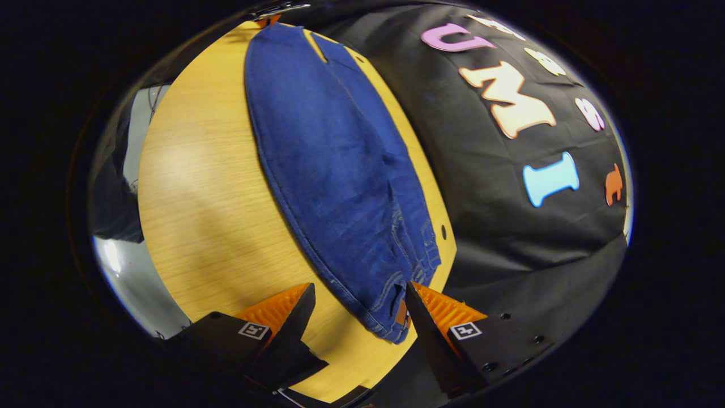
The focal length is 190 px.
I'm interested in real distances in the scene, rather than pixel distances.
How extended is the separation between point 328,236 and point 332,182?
0.07m

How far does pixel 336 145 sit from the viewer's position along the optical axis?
21.7 cm

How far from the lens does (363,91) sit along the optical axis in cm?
34.8

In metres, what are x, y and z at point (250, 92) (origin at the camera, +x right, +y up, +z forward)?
(-0.124, 0.144, 0.127)

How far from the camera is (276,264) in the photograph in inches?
5.28

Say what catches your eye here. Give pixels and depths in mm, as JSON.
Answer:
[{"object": "waist", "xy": [397, 305], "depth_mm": 224}]

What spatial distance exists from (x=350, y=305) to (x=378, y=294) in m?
0.05

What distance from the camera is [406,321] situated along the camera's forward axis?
0.754 feet

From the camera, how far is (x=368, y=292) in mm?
198

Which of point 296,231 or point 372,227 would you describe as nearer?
point 296,231

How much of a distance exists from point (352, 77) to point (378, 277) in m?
0.48

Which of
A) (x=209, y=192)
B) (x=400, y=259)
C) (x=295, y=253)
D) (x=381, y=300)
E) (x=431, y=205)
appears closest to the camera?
(x=209, y=192)

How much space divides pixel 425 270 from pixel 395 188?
0.636 ft

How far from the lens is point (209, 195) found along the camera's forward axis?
102mm

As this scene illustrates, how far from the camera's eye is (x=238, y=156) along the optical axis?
0.13m

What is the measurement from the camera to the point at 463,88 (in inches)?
16.92

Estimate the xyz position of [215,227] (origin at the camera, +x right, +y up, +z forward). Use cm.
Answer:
(-11.2, -1.6, 10.1)

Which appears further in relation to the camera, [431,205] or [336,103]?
[431,205]
